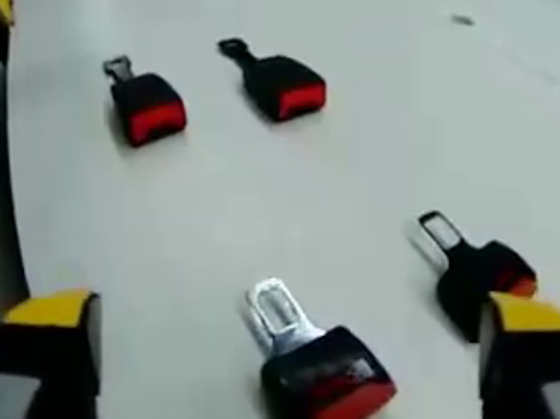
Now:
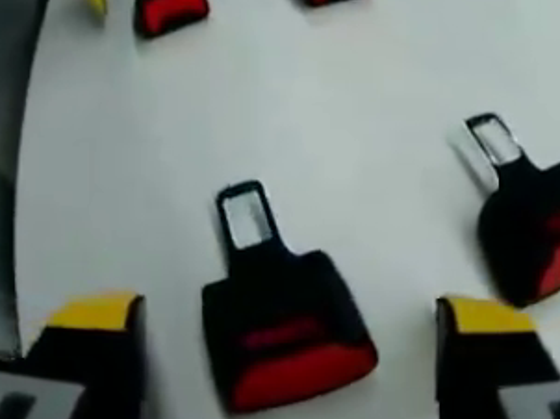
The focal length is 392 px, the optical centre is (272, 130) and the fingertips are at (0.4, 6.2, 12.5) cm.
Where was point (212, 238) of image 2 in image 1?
[247, 332]
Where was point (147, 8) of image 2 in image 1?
[132, 120]
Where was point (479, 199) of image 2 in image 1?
[434, 275]
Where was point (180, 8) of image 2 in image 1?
[161, 120]
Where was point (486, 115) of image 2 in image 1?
[432, 213]
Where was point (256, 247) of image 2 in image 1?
[288, 331]
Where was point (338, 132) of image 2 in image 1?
[319, 233]
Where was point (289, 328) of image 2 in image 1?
[338, 377]
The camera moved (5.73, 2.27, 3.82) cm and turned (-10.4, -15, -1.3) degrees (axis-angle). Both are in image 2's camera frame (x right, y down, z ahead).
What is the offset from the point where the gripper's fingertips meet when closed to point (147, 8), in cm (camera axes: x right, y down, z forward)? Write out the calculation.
Same point in image 1: (132, 120)
Lens distortion: large, but it mostly cancels out here
Without the rotation = (132, 120) rotated by (10.4, 15, 1.3) degrees = (240, 48)
Shift in x = 240 - 147 = 93 px
Pixels from centre = 240 - 272 = -32 px
Depth = (focal length * move right - pixels from centre * move ahead) / shift = (392 * 5.73 - (-32) * 3.82) / 93 = (2246.16 - (-122.24)) / 93 = 2368.4 / 93 = 25.5 cm
Right of the camera ~ -8.7 cm
Down from the camera ~ -8.5 cm
From the fingertips = (right, down, depth) - fingertips = (-8.7, -8.5, 25.5) - (0.4, 6.2, 12.5) = (-9.1, -14.7, 13.0) cm
Is that point where the fingertips would close? no
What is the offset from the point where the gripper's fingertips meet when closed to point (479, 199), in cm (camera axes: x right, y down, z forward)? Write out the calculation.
Same point in image 1: (434, 275)
Lens distortion: large, but it mostly cancels out here
Without the rotation = (434, 275) rotated by (10.4, 15, 1.3) degrees = (555, 219)
Shift in x = 555 - 479 = 76 px
Pixels from centre = 555 - 272 = 283 px
Depth = (focal length * move right - pixels from centre * move ahead) / shift = (392 * 5.73 - 283 * 3.82) / 76 = (2246.16 - 1081.06) / 76 = 1165.1 / 76 = 15.3 cm
Right of the camera ~ 9.0 cm
Down from the camera ~ 3.1 cm
From the fingertips = (right, down, depth) - fingertips = (9.0, 3.1, 15.3) - (0.4, 6.2, 12.5) = (8.6, -3.1, 2.8) cm
Is that point where the fingertips would close? no
